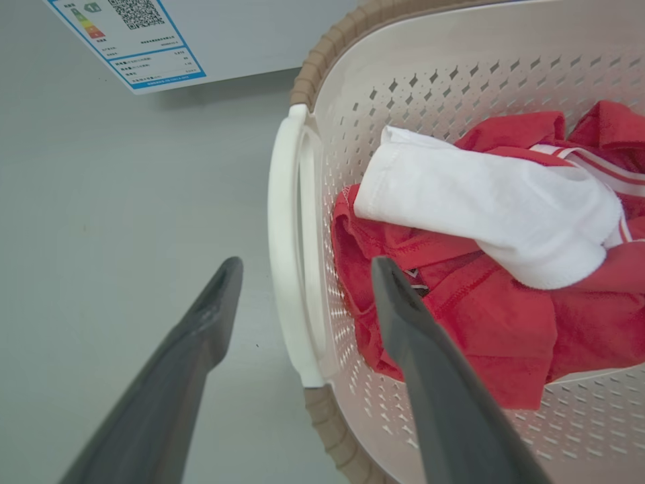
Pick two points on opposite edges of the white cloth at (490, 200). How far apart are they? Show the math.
Real size ≈ 13.0 cm
Opposite edges: (375, 153), (604, 247)
Size in the image = √((604 - 375)² + (247 - 153)²) = 248 px
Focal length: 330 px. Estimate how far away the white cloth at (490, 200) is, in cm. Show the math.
Depth = focal length · real size / size in the image = 330 · 13.0 / 248 = 17.3 cm
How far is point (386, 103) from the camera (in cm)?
20.7
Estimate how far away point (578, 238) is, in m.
0.160
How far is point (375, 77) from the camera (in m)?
0.188
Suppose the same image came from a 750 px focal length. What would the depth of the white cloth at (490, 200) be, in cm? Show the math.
Depth = focal length · real size / size in the image = 750 · 13.0 / 248 = 39.3 cm
